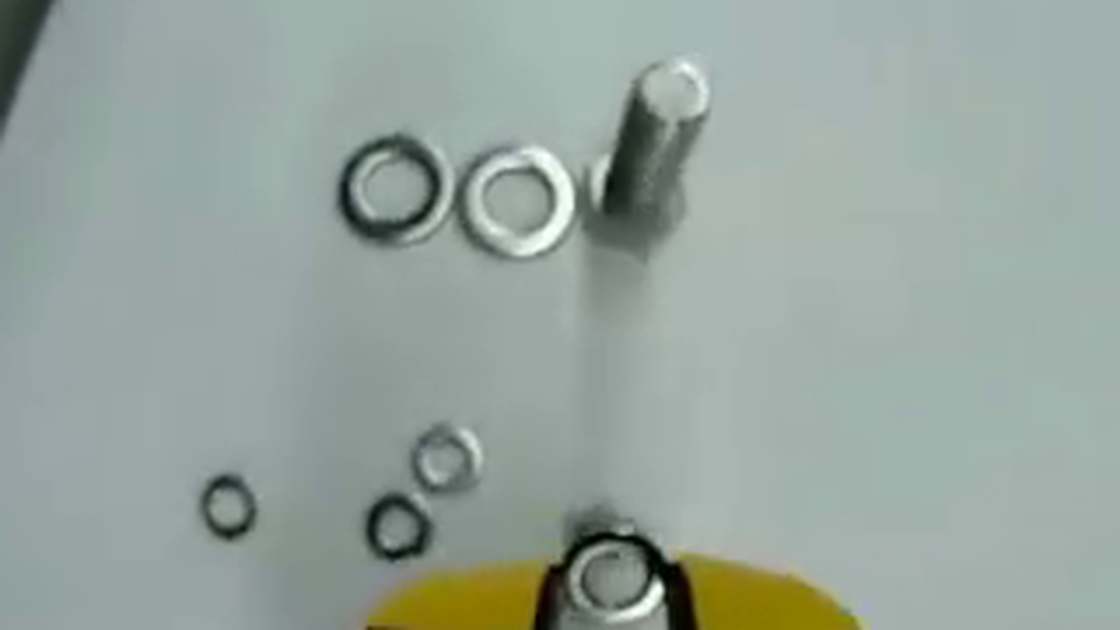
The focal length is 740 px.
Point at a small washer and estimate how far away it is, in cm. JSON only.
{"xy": [512, 162], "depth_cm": 22.7}
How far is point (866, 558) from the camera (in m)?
0.195
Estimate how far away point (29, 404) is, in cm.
18.4
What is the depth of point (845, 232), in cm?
23.1
